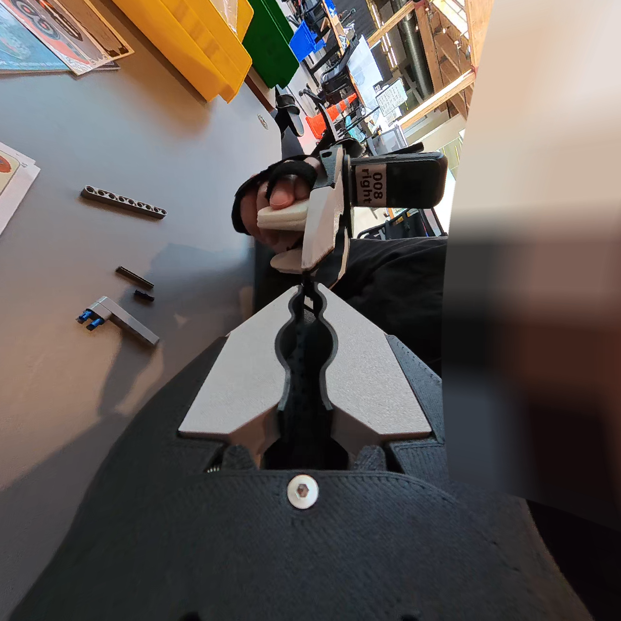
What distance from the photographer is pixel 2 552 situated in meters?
0.134

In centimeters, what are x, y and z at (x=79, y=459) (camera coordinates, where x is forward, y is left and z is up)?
(16.8, 14.9, -9.6)

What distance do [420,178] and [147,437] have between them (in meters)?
0.259

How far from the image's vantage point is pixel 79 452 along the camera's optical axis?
169 mm

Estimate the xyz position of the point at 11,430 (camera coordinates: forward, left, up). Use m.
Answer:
(0.149, 0.171, -0.069)

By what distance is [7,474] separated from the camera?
5.63 inches

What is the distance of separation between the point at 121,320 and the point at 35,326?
48 millimetres

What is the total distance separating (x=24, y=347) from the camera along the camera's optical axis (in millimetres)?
165

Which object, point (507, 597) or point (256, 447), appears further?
point (256, 447)

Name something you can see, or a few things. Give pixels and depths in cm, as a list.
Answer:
- grey table (101, 141): 25.7 cm

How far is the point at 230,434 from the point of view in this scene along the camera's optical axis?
6.4 cm

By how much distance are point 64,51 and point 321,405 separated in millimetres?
473

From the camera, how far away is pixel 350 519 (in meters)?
0.046

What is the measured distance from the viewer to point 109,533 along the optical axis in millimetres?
45

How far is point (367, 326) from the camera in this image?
10.1cm

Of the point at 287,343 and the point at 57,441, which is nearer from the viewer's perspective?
the point at 287,343

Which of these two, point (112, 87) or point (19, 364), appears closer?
point (19, 364)

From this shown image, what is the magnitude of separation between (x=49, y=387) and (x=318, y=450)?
27.4 cm
